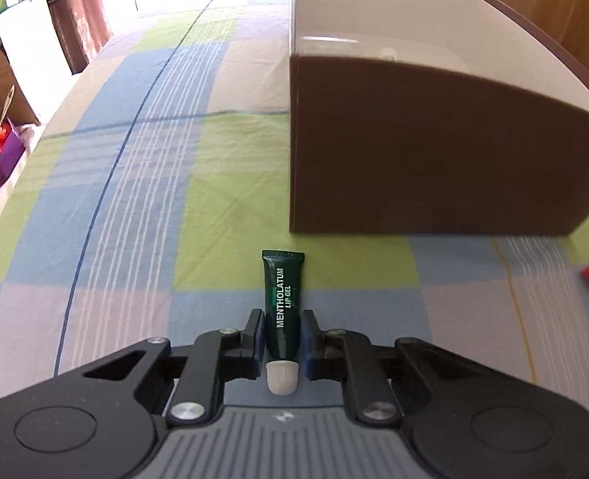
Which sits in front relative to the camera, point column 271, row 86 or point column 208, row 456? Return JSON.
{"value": "point column 208, row 456"}
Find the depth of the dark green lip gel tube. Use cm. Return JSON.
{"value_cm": 15.5}
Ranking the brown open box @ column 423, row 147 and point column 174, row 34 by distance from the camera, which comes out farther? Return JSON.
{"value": "point column 174, row 34"}
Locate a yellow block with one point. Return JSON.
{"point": null}
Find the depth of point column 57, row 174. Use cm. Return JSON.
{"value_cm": 23.3}
